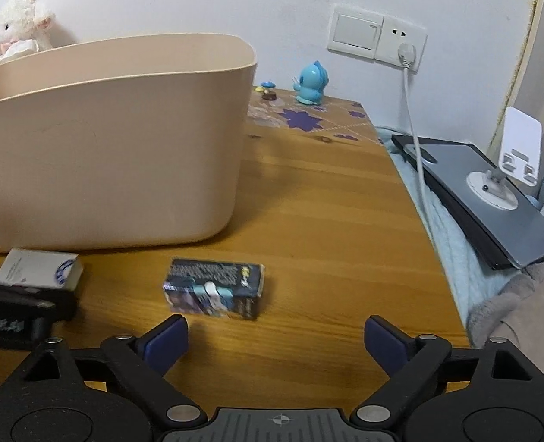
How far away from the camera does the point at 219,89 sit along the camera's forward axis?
0.14m

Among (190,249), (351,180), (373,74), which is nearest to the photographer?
(190,249)

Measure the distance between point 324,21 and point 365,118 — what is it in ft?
0.59

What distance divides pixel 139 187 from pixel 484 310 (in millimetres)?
331

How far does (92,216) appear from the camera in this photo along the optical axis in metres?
0.16

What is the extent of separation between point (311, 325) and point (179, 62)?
26.5cm

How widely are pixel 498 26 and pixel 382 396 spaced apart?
2.138ft

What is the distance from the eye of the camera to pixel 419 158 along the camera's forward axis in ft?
1.33

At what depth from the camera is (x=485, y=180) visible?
0.42 metres

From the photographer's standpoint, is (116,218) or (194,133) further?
(116,218)

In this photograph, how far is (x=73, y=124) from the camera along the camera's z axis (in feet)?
0.41

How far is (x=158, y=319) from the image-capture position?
0.521 ft

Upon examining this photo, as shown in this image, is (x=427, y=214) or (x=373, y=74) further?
(x=373, y=74)

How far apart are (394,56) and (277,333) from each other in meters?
0.50

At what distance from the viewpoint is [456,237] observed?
35.8cm

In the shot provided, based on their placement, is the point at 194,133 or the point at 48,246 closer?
the point at 194,133

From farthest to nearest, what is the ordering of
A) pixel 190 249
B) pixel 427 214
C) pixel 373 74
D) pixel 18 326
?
pixel 373 74 → pixel 427 214 → pixel 190 249 → pixel 18 326

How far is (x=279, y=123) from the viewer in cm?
38.6

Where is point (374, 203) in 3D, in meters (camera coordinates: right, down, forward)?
(0.088, -0.016, 0.270)

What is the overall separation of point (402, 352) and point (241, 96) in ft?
0.43

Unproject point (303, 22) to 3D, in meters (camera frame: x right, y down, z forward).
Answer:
(0.048, -0.327, 0.455)

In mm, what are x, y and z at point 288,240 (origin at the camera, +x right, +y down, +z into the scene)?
(11, 13, 220)

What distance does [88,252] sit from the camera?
0.617 feet
